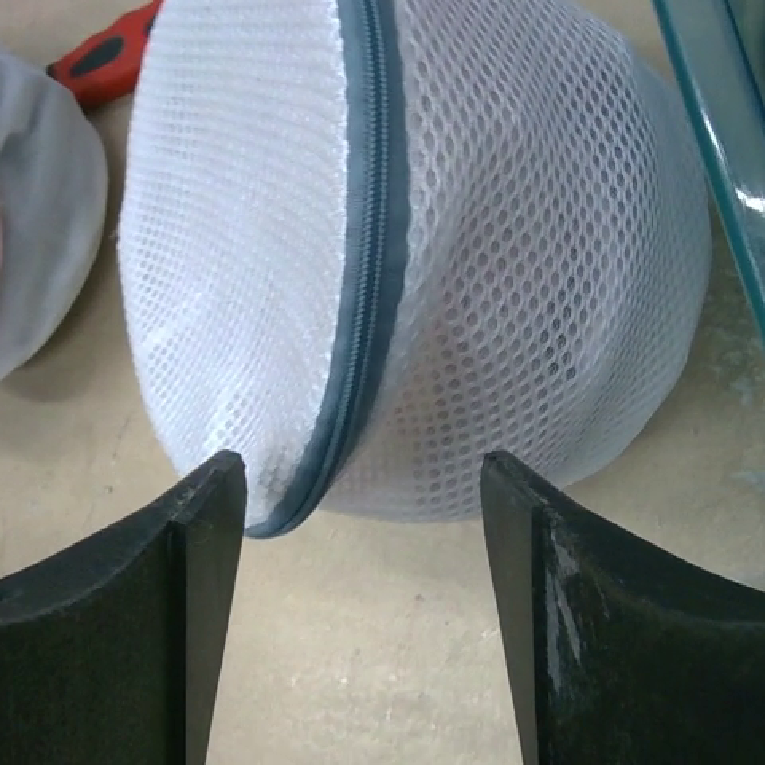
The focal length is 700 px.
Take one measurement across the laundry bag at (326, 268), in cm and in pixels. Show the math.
True size ≈ 18.6 cm
Opposite edges: (121, 268), (708, 268)
Size in the image = 708 − 121 = 587 px
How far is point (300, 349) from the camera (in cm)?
14.8
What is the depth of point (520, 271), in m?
0.139
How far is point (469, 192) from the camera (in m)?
0.126
